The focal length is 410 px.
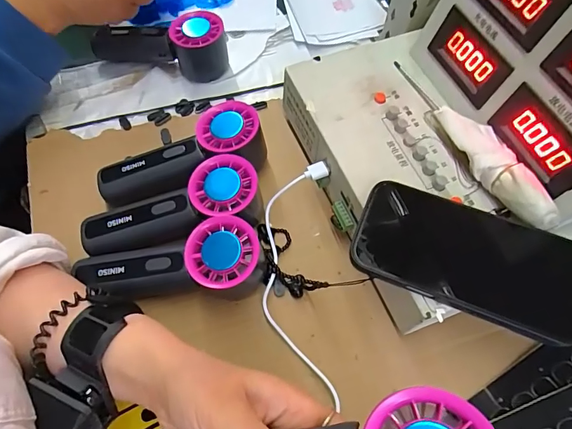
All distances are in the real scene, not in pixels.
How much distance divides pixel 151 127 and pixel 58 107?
118 millimetres

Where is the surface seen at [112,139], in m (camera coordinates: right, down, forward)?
(-0.182, -0.078, 0.419)

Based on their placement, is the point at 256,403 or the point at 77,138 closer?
the point at 256,403

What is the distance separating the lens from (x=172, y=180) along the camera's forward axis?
0.364 metres

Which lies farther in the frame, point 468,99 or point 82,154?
point 82,154

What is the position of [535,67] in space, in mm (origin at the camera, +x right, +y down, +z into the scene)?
(172, -102, 293)

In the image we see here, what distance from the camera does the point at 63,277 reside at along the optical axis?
29.9 cm

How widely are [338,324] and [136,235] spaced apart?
0.595ft

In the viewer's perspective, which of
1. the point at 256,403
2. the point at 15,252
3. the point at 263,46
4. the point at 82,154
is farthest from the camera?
the point at 263,46

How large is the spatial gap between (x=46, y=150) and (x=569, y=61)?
0.453m

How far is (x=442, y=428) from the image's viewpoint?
18.0cm

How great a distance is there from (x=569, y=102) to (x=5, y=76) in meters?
0.460

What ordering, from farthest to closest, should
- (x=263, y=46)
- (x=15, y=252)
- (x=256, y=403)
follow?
(x=263, y=46)
(x=15, y=252)
(x=256, y=403)

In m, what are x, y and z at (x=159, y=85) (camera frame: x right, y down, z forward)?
(-0.142, -0.144, 0.449)

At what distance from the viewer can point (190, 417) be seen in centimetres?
20.6

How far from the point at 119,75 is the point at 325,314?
0.358 meters

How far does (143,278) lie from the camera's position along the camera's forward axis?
1.033 feet

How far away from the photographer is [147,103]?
0.436m

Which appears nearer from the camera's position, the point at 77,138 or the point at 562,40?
the point at 562,40

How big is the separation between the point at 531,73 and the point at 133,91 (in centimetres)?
37.6

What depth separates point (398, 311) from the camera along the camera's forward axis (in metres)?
0.329

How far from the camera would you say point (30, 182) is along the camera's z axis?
395 millimetres

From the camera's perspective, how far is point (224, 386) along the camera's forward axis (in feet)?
0.670
